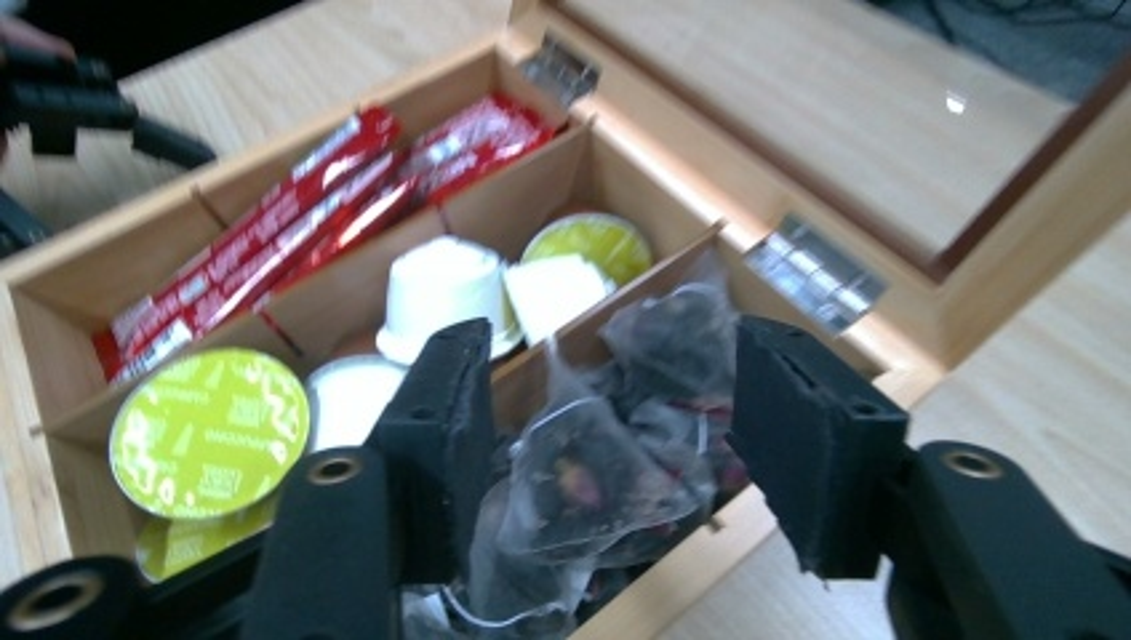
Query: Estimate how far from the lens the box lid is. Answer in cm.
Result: 29.6 cm
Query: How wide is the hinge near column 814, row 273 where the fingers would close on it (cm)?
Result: 2.1 cm
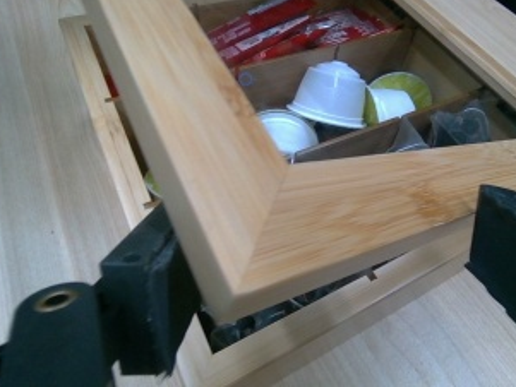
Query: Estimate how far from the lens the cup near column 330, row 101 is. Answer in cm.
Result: 22.1 cm
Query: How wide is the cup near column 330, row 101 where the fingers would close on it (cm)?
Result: 4.0 cm
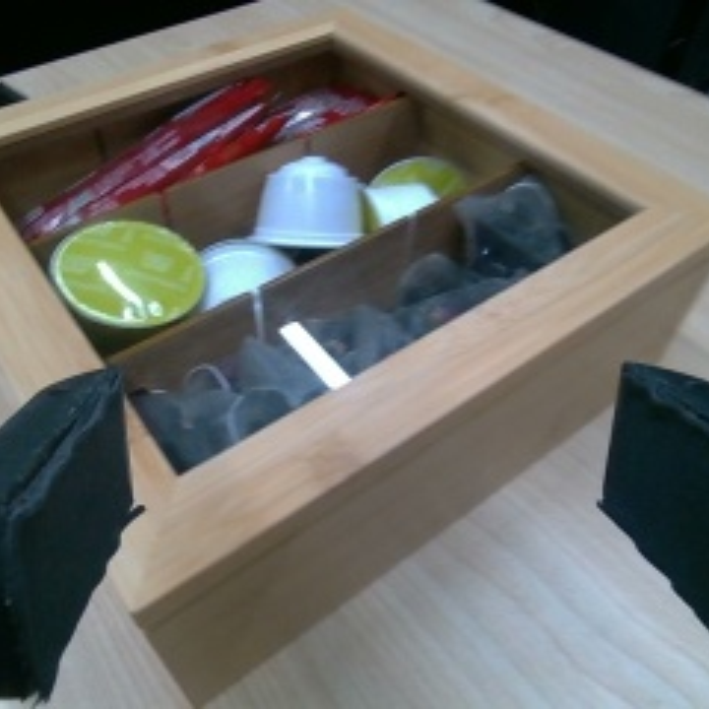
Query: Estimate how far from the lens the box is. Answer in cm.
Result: 15.0 cm
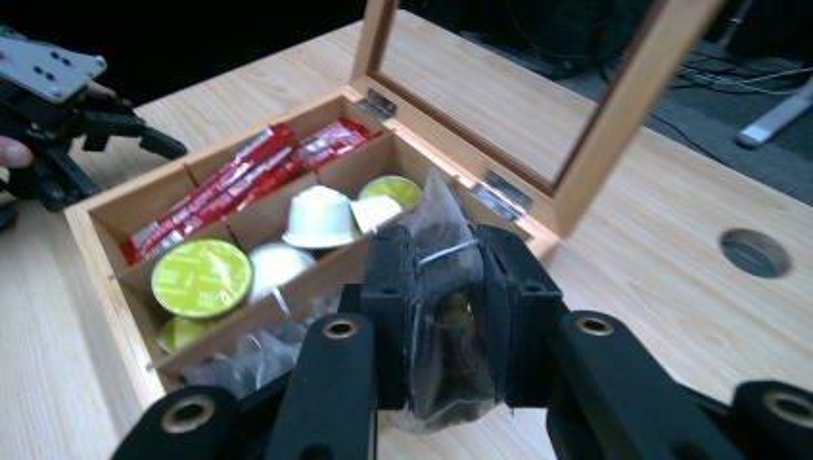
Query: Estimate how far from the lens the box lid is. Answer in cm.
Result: 27.0 cm
